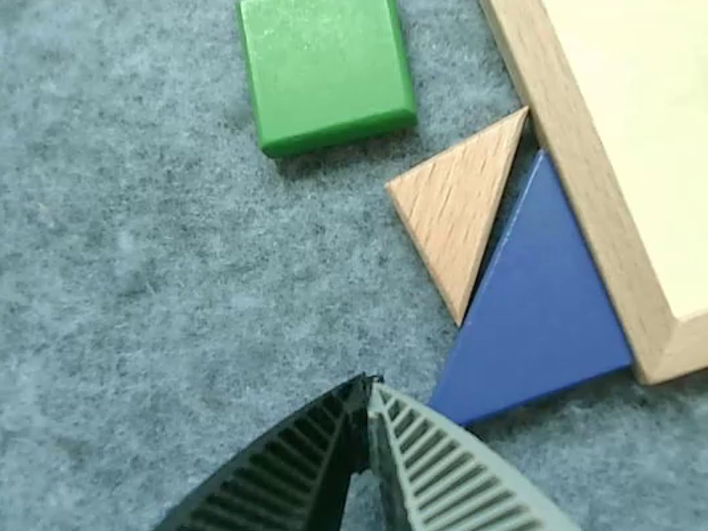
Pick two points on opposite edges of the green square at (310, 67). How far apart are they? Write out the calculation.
True size ≈ 3.5 cm
Edge pixels: (247, 78), (406, 51)
Apparent size = sqrt((406 - 247)^2 + (78 - 51)^2) = 161 px
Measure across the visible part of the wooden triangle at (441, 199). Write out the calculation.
True size ≈ 2.4 cm
Edge pixels: (387, 182), (495, 216)
Apparent size = sqrt((495 - 387)^2 + (216 - 182)^2) = 113 px
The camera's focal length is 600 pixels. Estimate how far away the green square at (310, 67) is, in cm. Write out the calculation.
Depth = focal length * true size / apparent size = 600 * 3.5 / 161 = 13.0 cm
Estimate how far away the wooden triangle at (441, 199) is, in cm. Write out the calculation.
Depth = focal length * true size / apparent size = 600 * 2.4 / 113 = 12.7 cm
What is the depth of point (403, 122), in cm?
13.0
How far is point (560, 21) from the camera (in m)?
0.127
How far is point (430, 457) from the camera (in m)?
0.098
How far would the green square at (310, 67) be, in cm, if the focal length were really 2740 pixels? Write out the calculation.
Depth = focal length * true size / apparent size = 2740 * 3.5 / 161 = 59.6 cm
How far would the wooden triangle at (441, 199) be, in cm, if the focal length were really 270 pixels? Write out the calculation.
Depth = focal length * true size / apparent size = 270 * 2.4 / 113 = 5.7 cm
